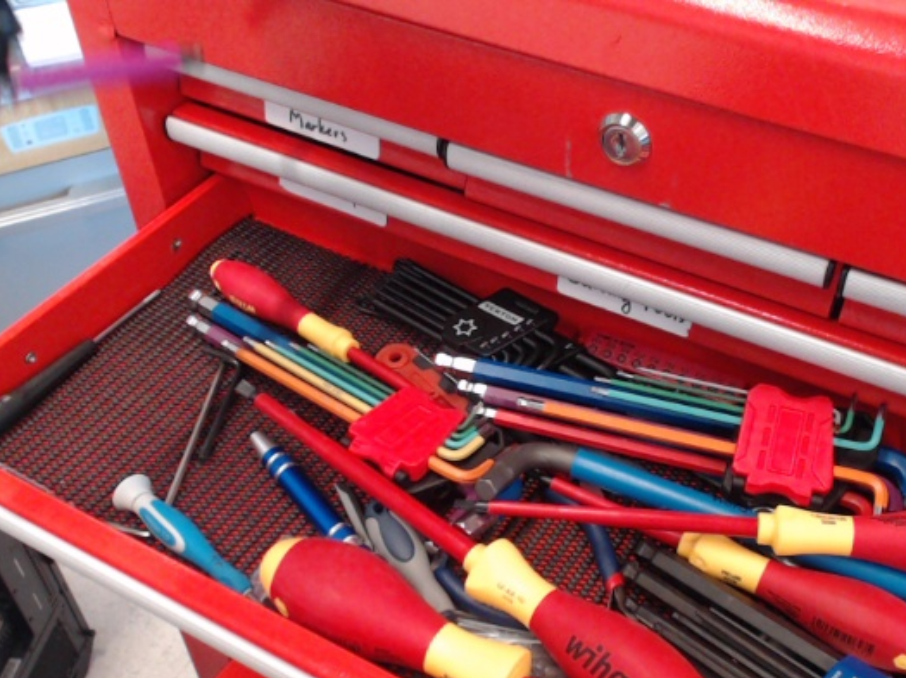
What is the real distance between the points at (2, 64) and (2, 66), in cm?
0.1
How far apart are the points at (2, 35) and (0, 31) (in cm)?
0.1
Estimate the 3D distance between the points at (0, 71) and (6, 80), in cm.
0.3
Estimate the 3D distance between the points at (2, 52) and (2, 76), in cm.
0.9
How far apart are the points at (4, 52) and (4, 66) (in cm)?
0.5
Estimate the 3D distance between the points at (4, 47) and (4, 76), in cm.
1.0
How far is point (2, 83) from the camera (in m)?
0.32
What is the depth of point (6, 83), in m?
0.33
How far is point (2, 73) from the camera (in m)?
0.32
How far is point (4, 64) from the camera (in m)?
0.32
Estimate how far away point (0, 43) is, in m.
0.32
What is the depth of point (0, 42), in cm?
31.6
